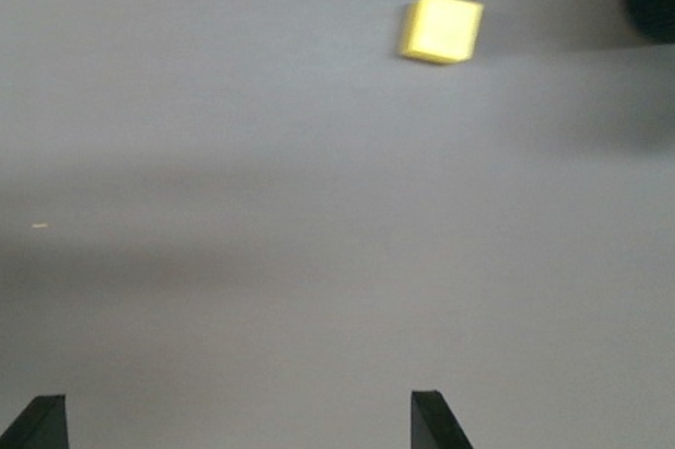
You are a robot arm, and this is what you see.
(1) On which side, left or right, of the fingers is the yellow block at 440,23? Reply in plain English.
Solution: Confirmed: right.
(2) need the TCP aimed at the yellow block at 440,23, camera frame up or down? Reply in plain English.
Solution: The gripper should go up.
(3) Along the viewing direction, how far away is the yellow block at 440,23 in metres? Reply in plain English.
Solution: The camera is 0.509 meters from the yellow block at 440,23.
